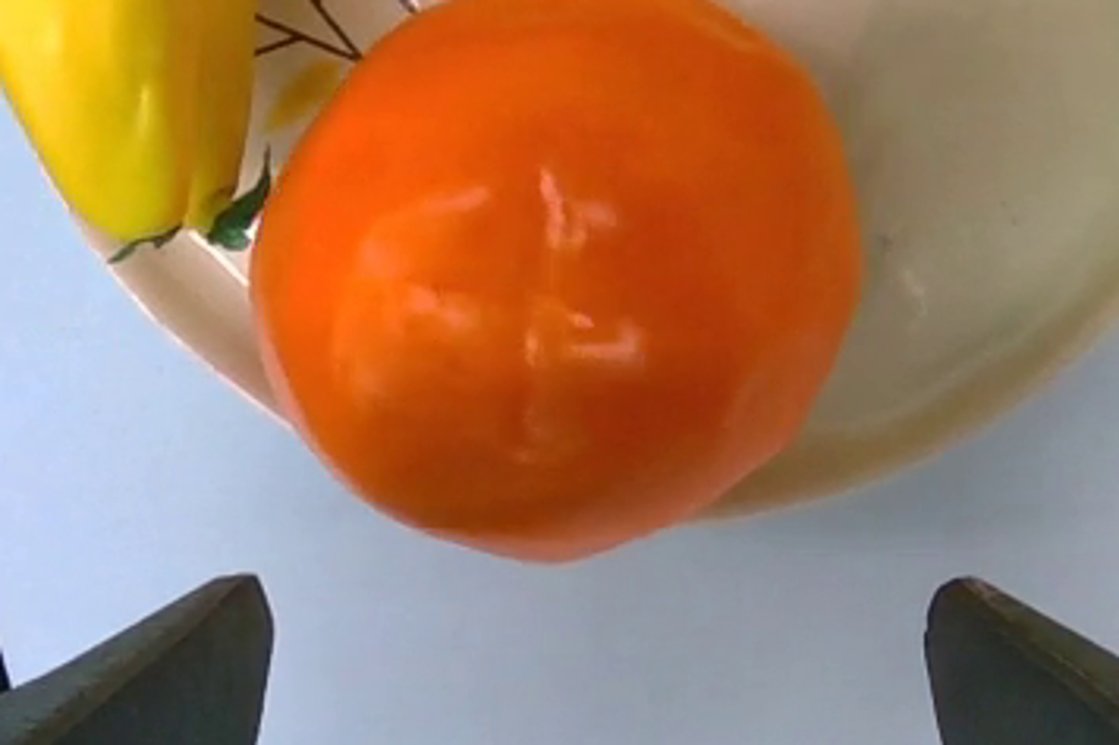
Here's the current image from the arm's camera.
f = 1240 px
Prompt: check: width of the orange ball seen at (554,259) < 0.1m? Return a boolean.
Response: True

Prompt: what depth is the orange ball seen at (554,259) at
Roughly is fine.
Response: The camera is 14cm from the orange ball seen at (554,259).

